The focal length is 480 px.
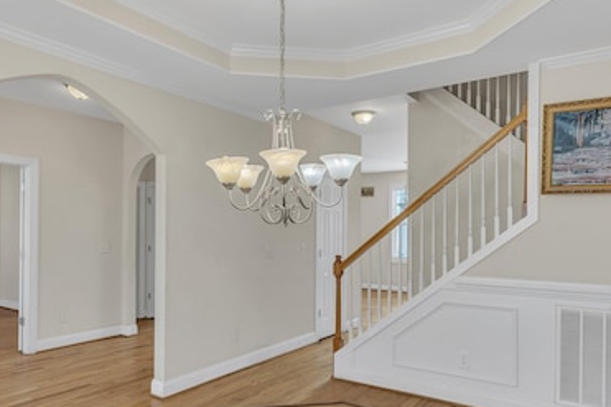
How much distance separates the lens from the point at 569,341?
325 centimetres

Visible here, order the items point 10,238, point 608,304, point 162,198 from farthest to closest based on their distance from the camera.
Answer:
point 10,238
point 162,198
point 608,304

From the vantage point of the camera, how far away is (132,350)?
5068 mm

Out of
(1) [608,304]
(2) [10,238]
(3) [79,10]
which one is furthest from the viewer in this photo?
(2) [10,238]

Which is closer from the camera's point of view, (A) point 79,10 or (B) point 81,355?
(A) point 79,10

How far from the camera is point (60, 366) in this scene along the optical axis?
14.4 ft

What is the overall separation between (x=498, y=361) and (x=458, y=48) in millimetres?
2204

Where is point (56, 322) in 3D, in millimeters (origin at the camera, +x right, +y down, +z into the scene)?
(-2742, 1309, 5075)

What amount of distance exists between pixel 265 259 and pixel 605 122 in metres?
3.02

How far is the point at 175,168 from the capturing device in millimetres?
3839

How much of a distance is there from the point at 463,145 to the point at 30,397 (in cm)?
434

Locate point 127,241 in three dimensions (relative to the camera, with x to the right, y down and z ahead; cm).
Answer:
(-223, 48, 587)

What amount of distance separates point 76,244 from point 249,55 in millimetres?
3218

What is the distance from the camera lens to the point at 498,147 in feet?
13.4

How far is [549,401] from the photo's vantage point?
328cm

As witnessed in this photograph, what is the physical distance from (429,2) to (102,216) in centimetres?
436

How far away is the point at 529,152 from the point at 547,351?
4.55ft

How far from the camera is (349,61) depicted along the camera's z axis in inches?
146

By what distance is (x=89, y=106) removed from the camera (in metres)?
5.08

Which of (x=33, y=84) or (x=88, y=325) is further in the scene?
(x=88, y=325)

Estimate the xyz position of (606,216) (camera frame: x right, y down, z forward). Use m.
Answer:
(1.92, 0.09, 3.15)

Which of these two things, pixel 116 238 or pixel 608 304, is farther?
pixel 116 238

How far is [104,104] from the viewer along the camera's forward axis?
3.42 meters
